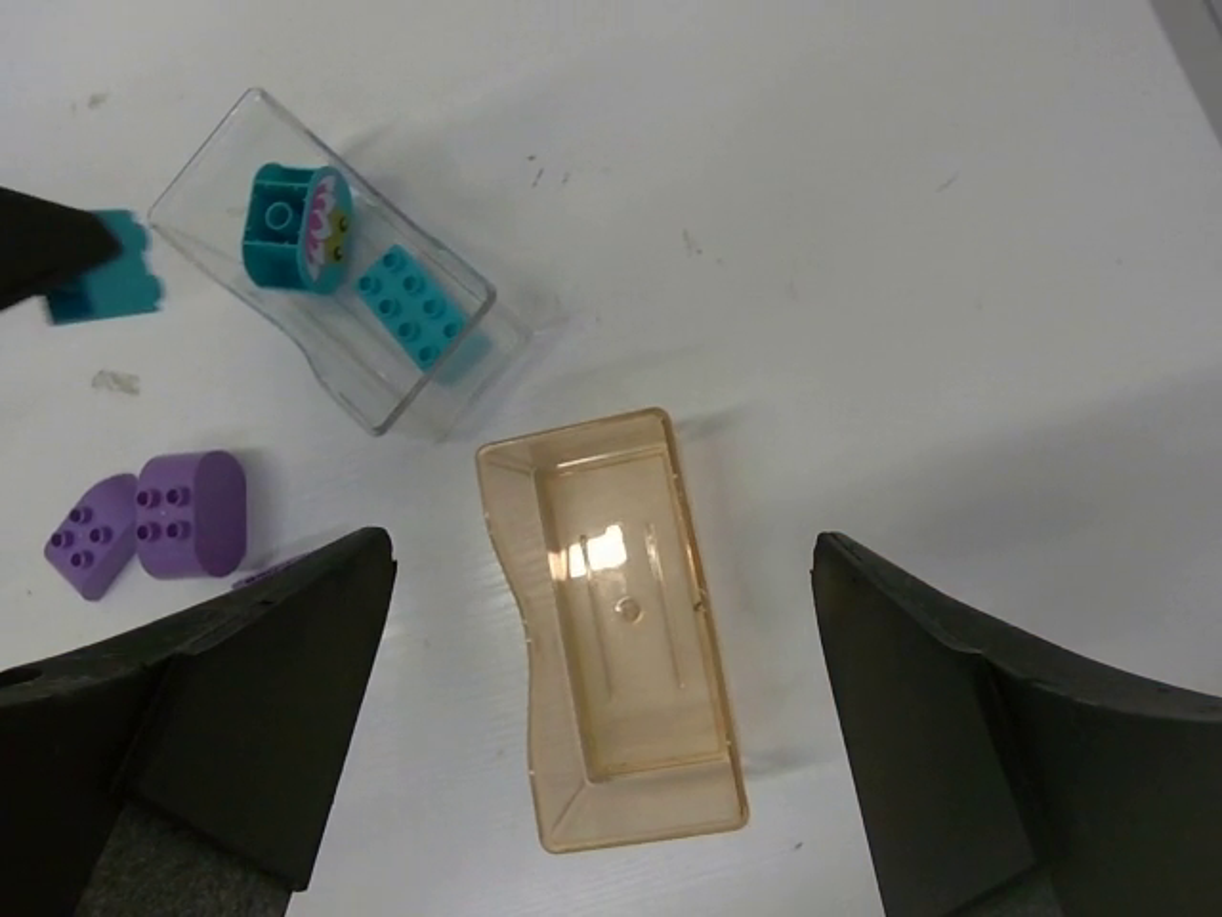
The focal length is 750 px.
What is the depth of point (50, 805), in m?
0.063
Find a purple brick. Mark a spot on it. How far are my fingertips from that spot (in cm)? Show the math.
Where the fingertips would meet: at (598, 549), depth ≈ 14.9 cm
Purple brick: at (193, 491), depth ≈ 35.0 cm
Ahead = object depth - fingertip depth = 35.0 - 14.9 = 20.1 cm
Right of the fingertips ≈ -19.9 cm
Down from the fingertips ≈ -0.1 cm
Straight-line distance = √(ahead² + right² + down²) = √(20.1² + (-19.9)² + (-0.1)²) = 28.3 cm
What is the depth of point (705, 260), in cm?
35.9
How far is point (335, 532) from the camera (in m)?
0.377
